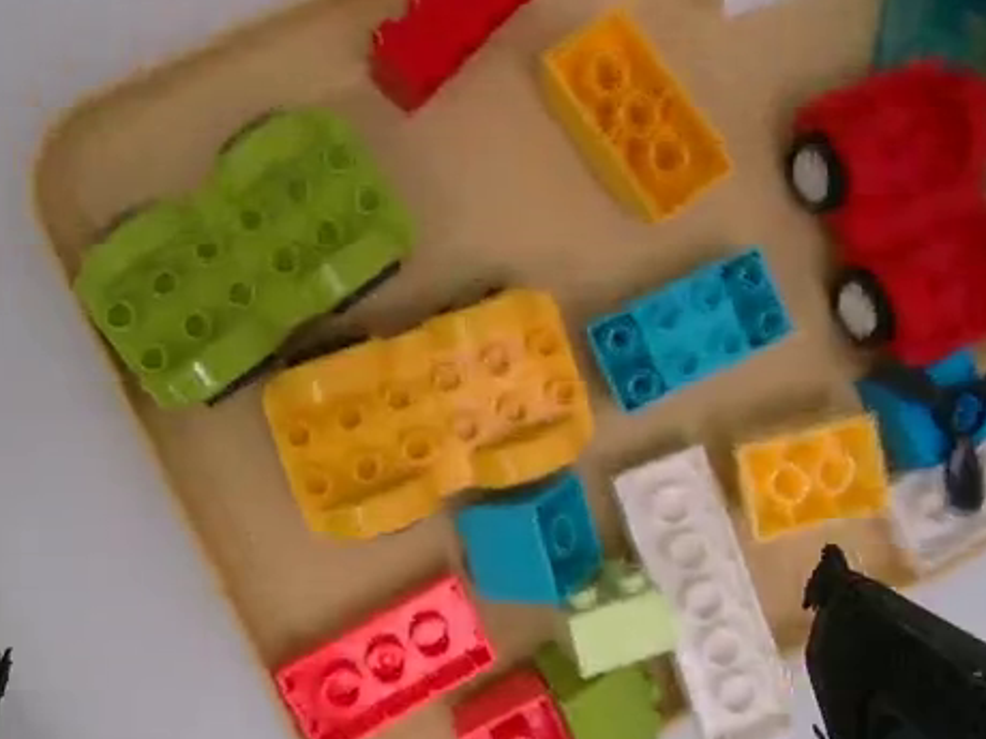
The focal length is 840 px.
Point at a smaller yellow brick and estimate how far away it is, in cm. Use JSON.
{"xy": [811, 476], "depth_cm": 27.0}
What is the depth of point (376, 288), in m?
0.277
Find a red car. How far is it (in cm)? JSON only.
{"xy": [918, 208], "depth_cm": 27.2}
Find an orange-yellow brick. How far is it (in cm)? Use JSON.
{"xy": [637, 118], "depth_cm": 27.1}
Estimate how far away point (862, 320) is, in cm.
27.7
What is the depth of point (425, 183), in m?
0.282
